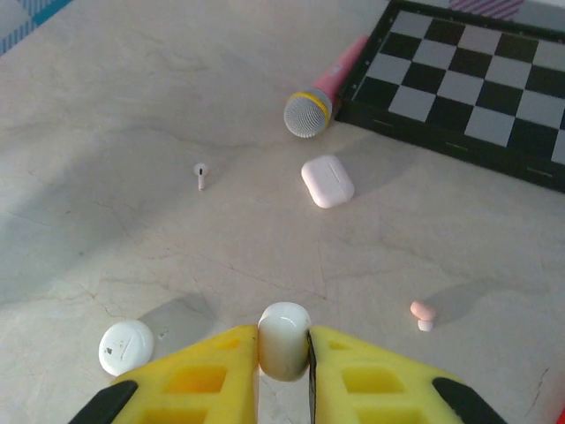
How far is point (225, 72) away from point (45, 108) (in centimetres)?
26.1

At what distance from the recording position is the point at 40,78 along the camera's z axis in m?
0.515

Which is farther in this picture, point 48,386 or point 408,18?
point 408,18

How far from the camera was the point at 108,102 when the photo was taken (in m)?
0.478

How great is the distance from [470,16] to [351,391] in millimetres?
490

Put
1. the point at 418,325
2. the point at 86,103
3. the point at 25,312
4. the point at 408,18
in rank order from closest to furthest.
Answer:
the point at 418,325, the point at 25,312, the point at 408,18, the point at 86,103

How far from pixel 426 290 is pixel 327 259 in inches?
3.83

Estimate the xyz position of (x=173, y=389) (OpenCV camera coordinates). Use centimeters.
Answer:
(-2.0, 3.4, 6.7)

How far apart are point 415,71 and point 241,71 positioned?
0.226 meters

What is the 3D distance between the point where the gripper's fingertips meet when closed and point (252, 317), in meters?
0.248

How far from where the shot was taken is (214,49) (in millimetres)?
502

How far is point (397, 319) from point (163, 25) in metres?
0.535

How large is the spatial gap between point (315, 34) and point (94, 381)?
498 mm

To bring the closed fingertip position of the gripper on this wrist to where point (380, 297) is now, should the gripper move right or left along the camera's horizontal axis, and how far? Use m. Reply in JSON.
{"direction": "right", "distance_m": 0.094}

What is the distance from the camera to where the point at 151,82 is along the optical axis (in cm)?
48.6

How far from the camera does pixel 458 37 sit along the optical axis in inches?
15.88

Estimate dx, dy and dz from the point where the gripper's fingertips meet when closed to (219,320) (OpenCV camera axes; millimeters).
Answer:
(-58, 68, 240)

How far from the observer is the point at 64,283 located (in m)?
0.366

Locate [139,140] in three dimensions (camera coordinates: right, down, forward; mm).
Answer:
(-177, -94, 442)

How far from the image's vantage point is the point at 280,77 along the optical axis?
0.463 m

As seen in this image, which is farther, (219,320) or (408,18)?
(408,18)

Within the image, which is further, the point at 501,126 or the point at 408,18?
the point at 408,18

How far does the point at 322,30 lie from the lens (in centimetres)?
49.4

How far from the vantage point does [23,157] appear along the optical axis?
1.479 ft

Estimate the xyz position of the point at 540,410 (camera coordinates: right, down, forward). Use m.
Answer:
(0.209, 0.157, 0.275)

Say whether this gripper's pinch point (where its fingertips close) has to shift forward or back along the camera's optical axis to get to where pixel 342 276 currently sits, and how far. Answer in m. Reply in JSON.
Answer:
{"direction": "forward", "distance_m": 0.246}

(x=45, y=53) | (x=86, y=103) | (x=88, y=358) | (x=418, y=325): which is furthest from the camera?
(x=45, y=53)
